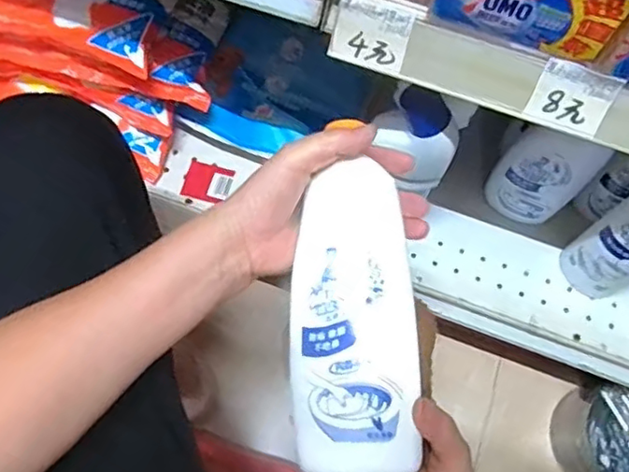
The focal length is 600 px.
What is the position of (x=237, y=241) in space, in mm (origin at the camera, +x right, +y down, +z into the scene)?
(-49, 3, 383)

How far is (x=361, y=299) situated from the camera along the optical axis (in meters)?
0.38

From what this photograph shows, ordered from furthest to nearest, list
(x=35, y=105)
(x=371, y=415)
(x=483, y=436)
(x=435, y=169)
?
(x=483, y=436) → (x=435, y=169) → (x=35, y=105) → (x=371, y=415)

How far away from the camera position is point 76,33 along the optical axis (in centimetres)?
58.3

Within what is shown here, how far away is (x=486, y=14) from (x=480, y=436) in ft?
1.92

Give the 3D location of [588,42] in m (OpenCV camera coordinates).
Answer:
(0.167, -0.119, 0.363)

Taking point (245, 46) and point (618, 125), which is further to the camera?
point (245, 46)

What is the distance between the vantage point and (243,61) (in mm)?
679

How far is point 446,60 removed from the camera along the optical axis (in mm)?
414

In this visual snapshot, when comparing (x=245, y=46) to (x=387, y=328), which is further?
(x=245, y=46)

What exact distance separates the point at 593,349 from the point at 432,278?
0.602 ft

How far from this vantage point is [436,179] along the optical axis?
54.3cm

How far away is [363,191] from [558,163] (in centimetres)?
27.7

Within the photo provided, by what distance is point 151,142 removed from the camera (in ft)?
2.25

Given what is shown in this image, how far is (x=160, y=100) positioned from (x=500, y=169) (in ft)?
1.25

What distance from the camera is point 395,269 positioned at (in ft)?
1.28

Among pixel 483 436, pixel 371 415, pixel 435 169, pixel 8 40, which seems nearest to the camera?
pixel 371 415

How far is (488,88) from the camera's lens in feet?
1.37

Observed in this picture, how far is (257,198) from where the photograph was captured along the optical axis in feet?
1.25

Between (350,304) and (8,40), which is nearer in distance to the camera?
(350,304)

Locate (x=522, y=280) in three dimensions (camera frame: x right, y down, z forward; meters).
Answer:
(0.232, 0.049, 0.676)

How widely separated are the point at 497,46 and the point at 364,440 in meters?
0.27

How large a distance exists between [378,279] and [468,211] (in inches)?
14.28
